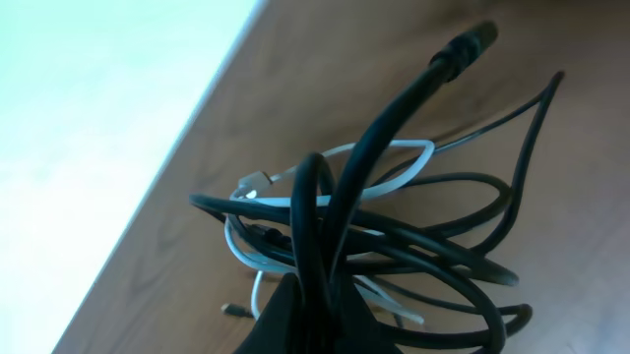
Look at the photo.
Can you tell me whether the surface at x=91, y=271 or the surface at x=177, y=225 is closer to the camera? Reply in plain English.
The surface at x=177, y=225 is closer.
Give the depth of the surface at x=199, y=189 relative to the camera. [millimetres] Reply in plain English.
Roughly 459 millimeters from the viewpoint.
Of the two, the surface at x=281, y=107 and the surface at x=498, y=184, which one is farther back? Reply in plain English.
I think the surface at x=281, y=107.
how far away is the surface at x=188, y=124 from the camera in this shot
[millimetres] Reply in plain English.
510 millimeters from the camera.
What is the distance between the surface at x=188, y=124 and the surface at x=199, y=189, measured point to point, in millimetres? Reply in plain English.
My estimate is 120 millimeters.
